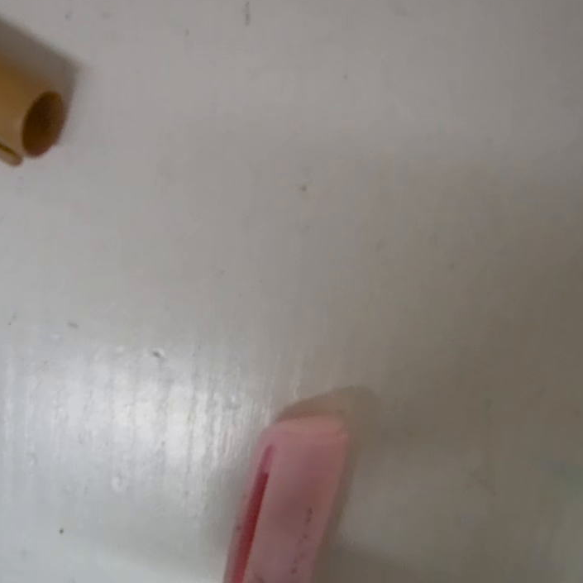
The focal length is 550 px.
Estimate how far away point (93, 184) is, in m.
0.107
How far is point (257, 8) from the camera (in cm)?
9.5
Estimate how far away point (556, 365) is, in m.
0.100
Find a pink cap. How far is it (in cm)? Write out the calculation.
Position in the image: (284, 532)
Edge pixels: (234, 529), (323, 551)
Size in pixels = √((323 − 234)² + (551 − 529)²) = 92 px
Actual size ≈ 1.9 cm
Distance from the camera = focal length × actual size ÷ size in pixels = 550 × 1.9 ÷ 92 = 11.4 cm
